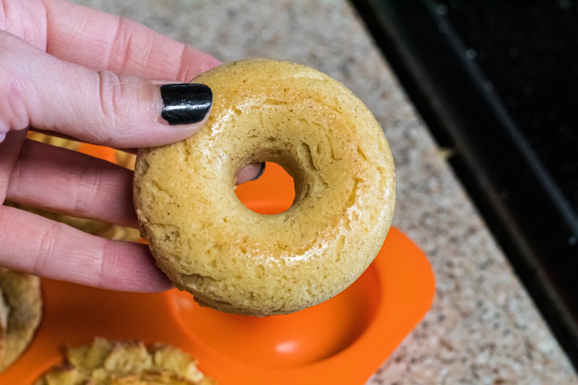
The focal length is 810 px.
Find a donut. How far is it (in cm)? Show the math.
Location: (293, 235)
Edge pixels: (173, 281), (362, 103)
Span in pixels = sqrt((362 - 173)^2 + (281 - 103)^2) = 260 px
True span: about 7.3 cm
Distance = focal length * true span / span in pixels = 810 * 7.3 / 260 = 22.7 cm
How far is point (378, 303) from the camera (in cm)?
27.1
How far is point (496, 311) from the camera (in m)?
0.297
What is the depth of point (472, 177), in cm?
33.6
